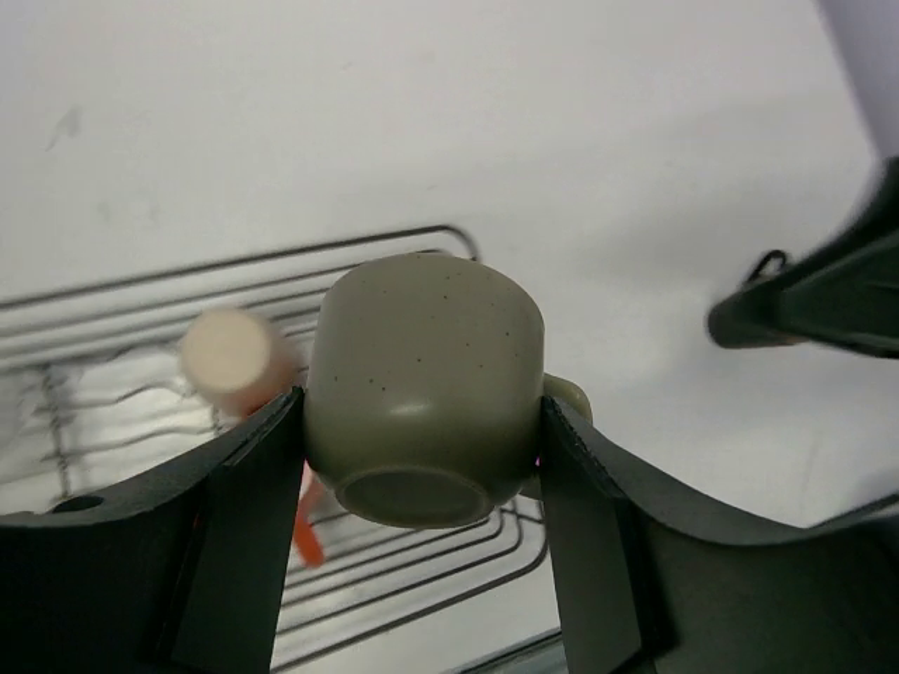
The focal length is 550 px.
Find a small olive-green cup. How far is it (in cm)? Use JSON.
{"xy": [426, 386], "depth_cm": 11.9}
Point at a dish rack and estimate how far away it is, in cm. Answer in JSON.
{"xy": [99, 403], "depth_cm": 43.1}
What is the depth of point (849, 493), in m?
0.568
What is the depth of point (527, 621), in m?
0.475
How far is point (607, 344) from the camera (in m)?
0.537
